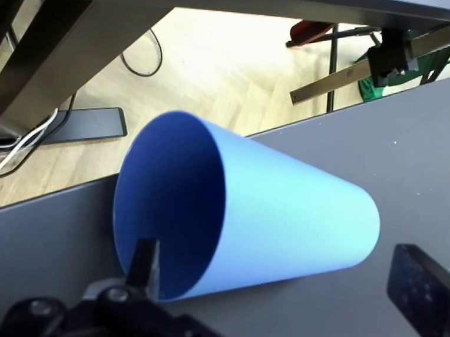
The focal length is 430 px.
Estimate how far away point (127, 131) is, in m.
1.064
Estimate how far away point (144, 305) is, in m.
0.112
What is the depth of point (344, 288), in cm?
34.4
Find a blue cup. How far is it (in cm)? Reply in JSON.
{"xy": [257, 221], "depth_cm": 17.4}
